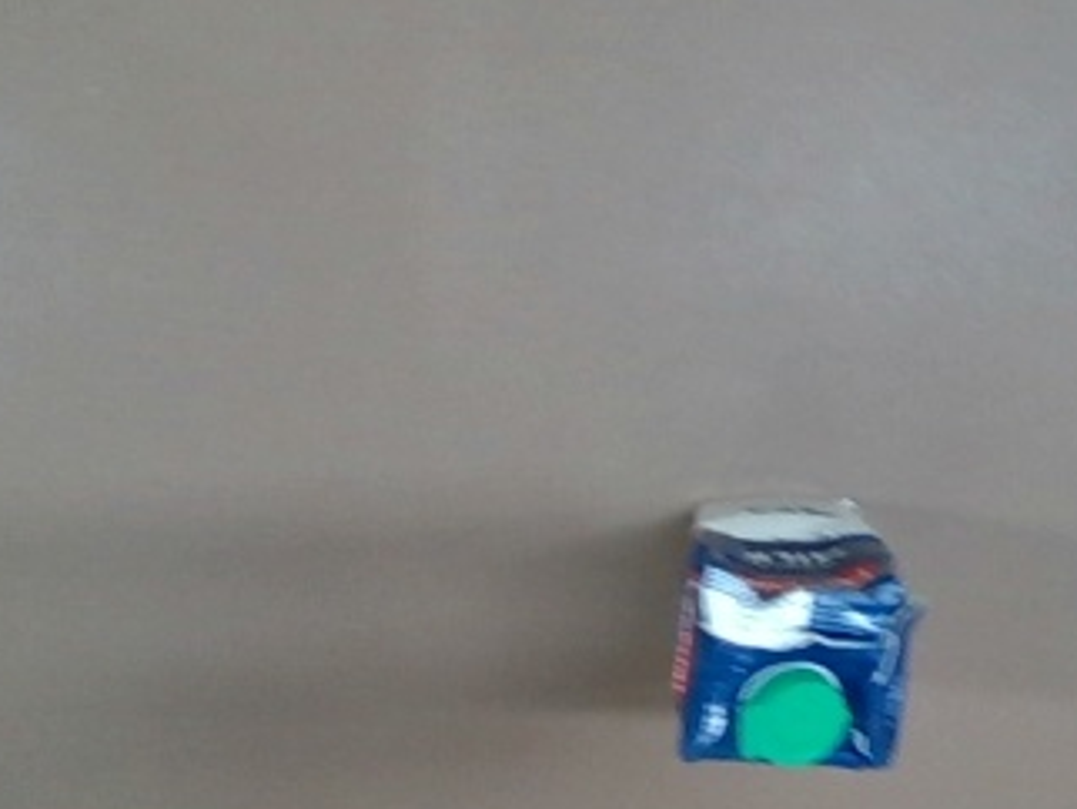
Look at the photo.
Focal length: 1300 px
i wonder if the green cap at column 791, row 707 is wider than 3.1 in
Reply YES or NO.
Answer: NO
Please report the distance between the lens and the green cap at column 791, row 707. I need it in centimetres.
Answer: 40.1 cm
